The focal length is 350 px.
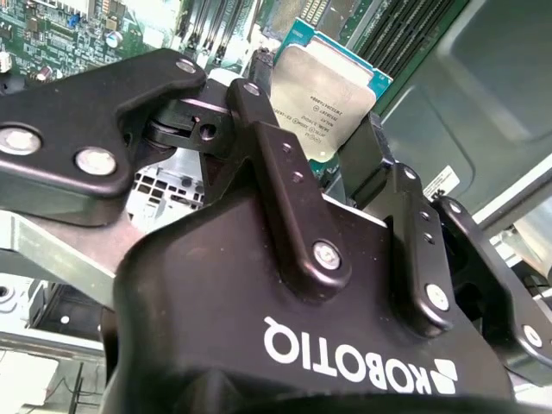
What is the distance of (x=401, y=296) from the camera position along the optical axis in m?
0.069

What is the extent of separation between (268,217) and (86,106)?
4.2 cm

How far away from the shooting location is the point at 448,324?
0.066 meters

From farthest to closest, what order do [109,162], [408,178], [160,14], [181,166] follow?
[181,166], [160,14], [408,178], [109,162]

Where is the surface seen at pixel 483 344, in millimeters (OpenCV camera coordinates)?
(46, 31, 75)

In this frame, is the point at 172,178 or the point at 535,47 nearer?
the point at 535,47

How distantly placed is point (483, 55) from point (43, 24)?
0.294 metres

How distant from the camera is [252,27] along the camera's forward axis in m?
0.237

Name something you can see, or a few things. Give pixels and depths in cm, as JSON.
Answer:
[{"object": "cpu", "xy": [323, 85], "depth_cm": 12.7}]

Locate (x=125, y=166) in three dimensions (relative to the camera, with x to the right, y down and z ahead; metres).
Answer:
(-0.027, -0.007, 0.062)

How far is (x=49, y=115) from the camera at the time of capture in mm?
61

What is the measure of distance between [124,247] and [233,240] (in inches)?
0.80

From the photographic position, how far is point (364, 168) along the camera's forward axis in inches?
4.98

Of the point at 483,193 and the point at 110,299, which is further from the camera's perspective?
the point at 483,193

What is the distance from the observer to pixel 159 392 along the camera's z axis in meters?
0.044

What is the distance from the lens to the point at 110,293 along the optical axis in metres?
0.061

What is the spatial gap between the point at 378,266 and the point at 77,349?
27.1 centimetres

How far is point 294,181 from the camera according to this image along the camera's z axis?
0.073 meters
